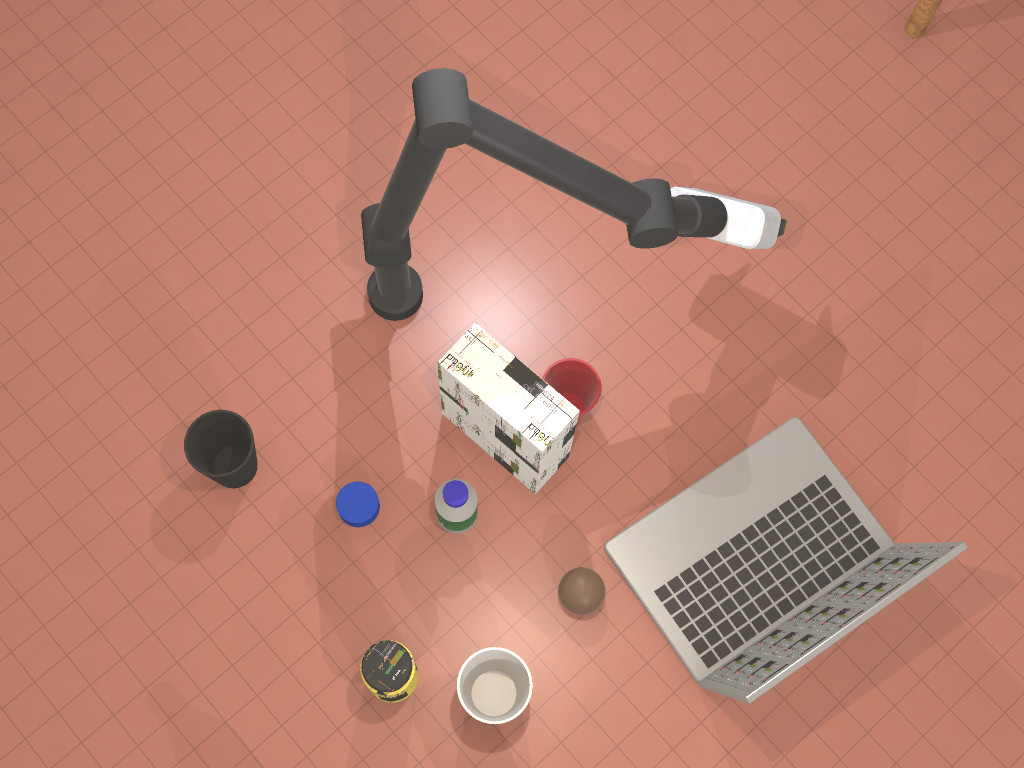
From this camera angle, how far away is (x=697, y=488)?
5.612ft

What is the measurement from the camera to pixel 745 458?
1724mm

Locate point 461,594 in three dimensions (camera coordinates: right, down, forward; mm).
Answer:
(-61, 256, 1676)

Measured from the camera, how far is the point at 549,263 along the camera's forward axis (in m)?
1.812

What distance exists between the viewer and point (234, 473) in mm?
1611

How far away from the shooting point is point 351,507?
167.9 cm

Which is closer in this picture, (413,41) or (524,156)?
(524,156)

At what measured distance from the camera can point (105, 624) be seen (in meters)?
1.656

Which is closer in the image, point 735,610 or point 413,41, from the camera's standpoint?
point 735,610

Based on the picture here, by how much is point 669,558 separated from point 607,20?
764mm

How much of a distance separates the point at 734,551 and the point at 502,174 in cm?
58.7

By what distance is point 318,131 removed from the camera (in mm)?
1864

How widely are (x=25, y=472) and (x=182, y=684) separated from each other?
0.335 m

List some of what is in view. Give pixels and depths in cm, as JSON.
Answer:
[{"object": "ball", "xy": [581, 591], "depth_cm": 162.4}, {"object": "box", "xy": [506, 408], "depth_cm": 153.4}]

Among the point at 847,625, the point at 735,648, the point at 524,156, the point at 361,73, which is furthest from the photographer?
the point at 361,73

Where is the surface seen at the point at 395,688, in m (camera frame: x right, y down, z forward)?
(-0.129, 0.337, 1.524)

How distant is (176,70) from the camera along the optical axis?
1888 millimetres

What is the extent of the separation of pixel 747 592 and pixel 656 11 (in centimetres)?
82.2
